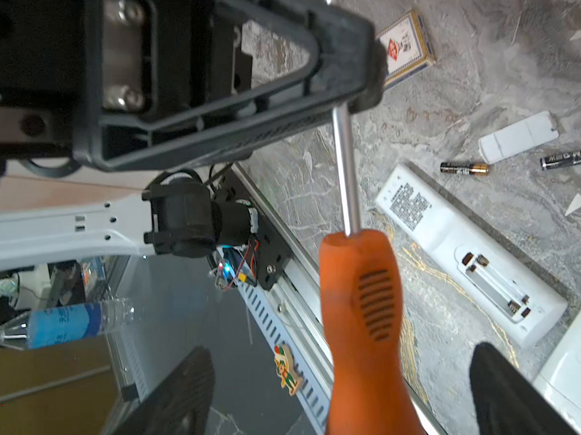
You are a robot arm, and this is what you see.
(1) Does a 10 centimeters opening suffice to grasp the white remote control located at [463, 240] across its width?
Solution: yes
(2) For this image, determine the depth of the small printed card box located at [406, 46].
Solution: 34.8 centimeters
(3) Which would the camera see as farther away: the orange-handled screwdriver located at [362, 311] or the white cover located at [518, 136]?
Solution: the white cover
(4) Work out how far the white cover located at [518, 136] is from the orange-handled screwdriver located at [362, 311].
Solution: 26.8 centimeters
